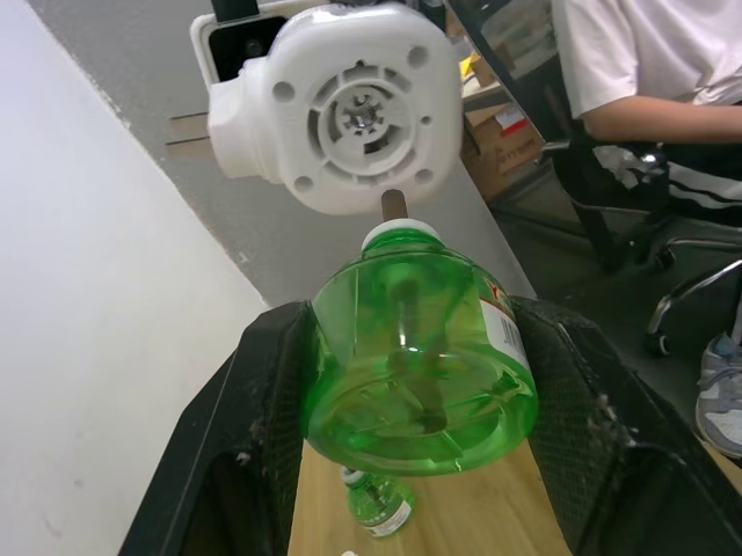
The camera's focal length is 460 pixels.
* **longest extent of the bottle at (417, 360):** 2.1 inches
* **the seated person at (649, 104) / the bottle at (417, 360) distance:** 35.6 inches
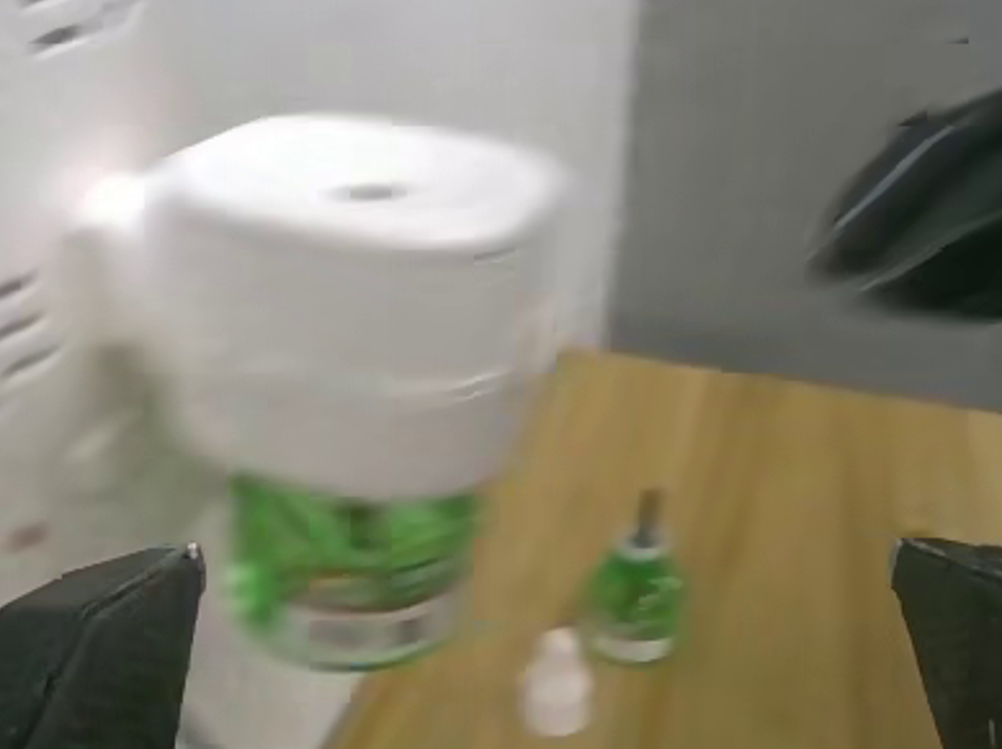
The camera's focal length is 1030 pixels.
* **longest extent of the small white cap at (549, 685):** 1.7 inches
